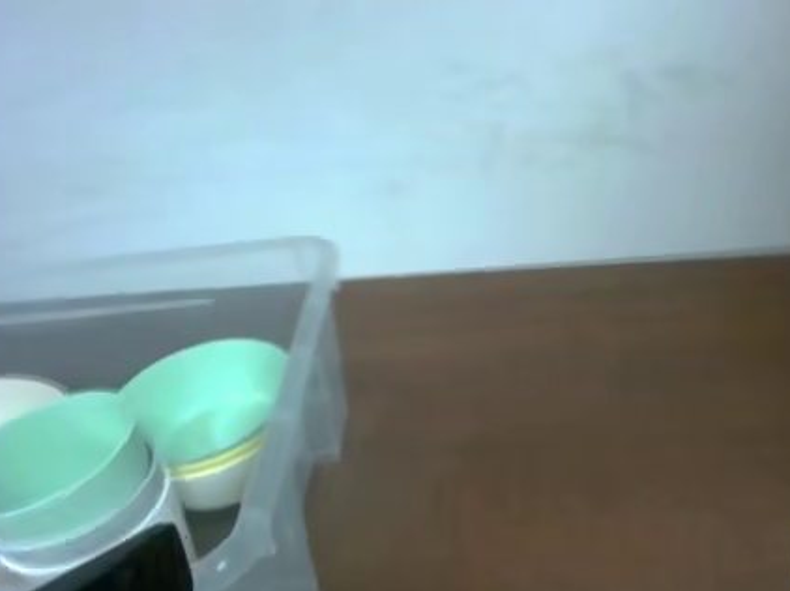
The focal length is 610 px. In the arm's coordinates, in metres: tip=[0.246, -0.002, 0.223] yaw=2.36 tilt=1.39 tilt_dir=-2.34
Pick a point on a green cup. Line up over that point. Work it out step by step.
Green cup: at (55, 470)
Spot straight below the gripper: below the picture
Gap right in the picture ≈ -0.221 m
Gap up in the picture ≈ 0.147 m
Picture right, in the arm's axes = (cos(yaw), sin(yaw)) = (cos(2.36), sin(2.36)) = (-0.710, 0.704)
Picture up, in the arm's axes = (-sin(yaw), cos(yaw)) = (-0.704, -0.710)
Move = gap right × picture right + gap up × picture up = -0.221 × (-0.710, 0.704) + 0.147 × (-0.704, -0.710) = (0.053, -0.260) m
Target = tip + move = (0.246, -0.002) + (0.053, -0.260) = (0.299, -0.262) m
Length of the move = √(0.053² + (-0.260)²) = 0.265 m
Lined up to begin with (within 0.02 m)? 0.265 ≥ 0.02, so no
